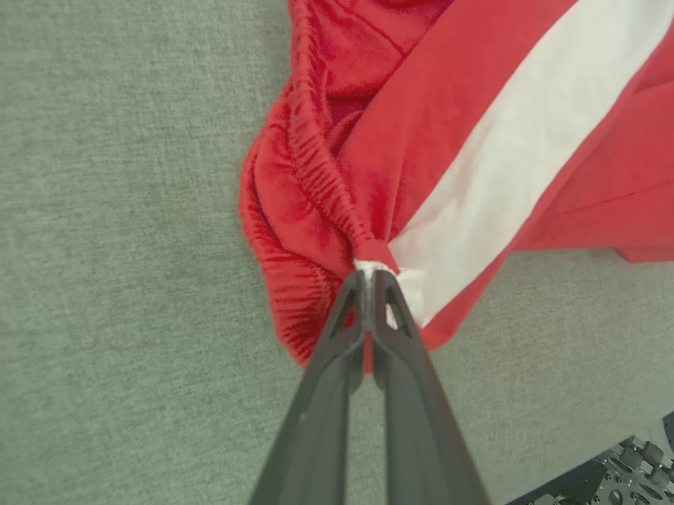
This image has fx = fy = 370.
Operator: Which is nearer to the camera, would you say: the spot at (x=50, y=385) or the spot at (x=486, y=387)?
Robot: The spot at (x=50, y=385)
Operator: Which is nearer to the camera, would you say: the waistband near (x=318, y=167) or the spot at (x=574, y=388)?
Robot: The waistband near (x=318, y=167)
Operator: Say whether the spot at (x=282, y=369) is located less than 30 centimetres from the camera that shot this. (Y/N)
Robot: Y
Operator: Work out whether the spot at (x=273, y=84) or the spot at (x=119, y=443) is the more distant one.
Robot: The spot at (x=273, y=84)
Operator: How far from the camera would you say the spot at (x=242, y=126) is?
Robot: 13 centimetres
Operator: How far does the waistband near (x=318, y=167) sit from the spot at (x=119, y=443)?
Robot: 11 centimetres
